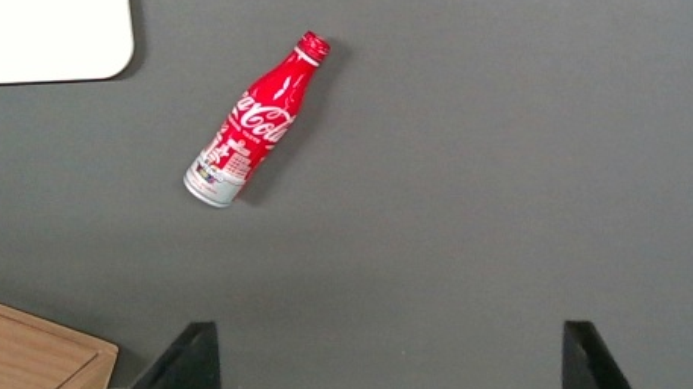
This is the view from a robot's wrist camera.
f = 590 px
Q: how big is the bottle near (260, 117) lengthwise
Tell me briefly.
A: Probably 19.1 cm.
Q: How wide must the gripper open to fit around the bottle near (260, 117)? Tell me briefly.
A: Just about 5.1 cm.
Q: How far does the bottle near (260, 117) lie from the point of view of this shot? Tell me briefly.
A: That's 53.2 cm.
